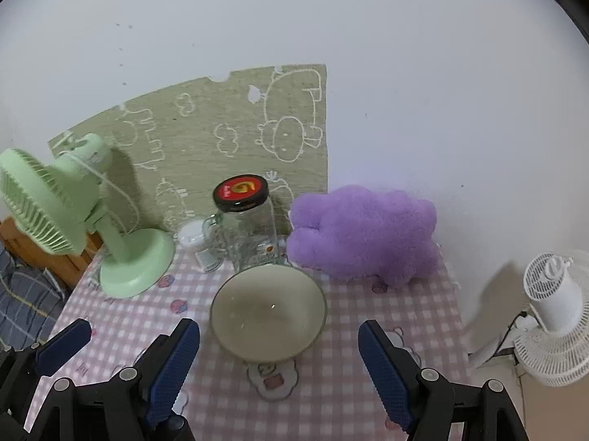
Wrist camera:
which direction does the purple plush toy need to be dragged to reach the jar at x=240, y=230, right or left?
Options: left | right
left

Given the purple plush toy, is the green fan left or right of it in the image?
Options: right | left
left

Is the purple plush toy over 30 cm across?
Options: No | Yes
No

